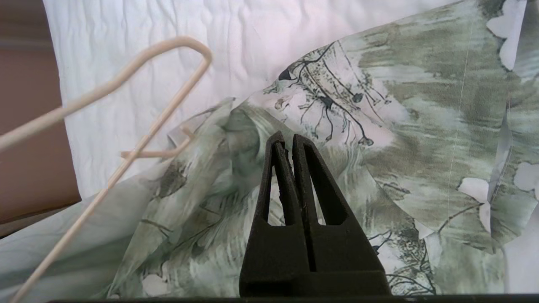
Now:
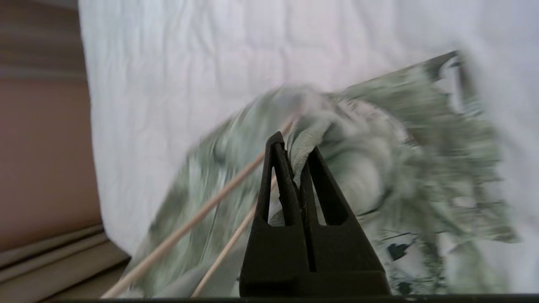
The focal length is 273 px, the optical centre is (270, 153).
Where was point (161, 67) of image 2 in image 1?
[123, 34]
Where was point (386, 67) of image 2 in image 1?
[346, 31]
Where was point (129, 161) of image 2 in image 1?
[100, 137]
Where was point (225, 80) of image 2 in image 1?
[185, 48]
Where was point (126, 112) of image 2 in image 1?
[93, 85]
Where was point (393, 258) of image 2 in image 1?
hidden
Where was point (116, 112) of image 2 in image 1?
[83, 84]
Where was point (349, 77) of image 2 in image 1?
[308, 43]
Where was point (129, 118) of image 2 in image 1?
[97, 91]
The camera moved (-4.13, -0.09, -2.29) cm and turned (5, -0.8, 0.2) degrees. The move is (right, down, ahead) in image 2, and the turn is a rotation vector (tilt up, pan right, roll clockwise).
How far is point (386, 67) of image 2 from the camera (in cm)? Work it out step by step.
Same point in image 1: (346, 31)
Lens distortion: small
Corrected for the turn = (346, 31) rotated by (-5, 0.8, -0.2) degrees = (347, 58)
Disparity in x = 347 - 386 = -39 px
Pixels from centre = 347 - 270 = 77 px
Depth = (focal length * move right - pixels from centre * move ahead) / disparity = (273 * (-4.13) - 77 * (-2.29)) / (-39) = (-1127.49 - (-176.33)) / (-39) = -951.16 / (-39) = 24.4 cm
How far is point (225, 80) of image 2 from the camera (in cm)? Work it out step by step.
Same point in image 1: (185, 48)
Lens distortion: small
Corrected for the turn = (185, 48) rotated by (-5, 0.8, -0.2) degrees = (191, 75)
Disparity in x = 191 - 225 = -34 px
Pixels from centre = 191 - 270 = -79 px
Depth = (focal length * move right - pixels from centre * move ahead) / disparity = (273 * (-4.13) - (-79) * (-2.29)) / (-34) = (-1127.49 - 180.91) / (-34) = -1308.4 / (-34) = 38.5 cm
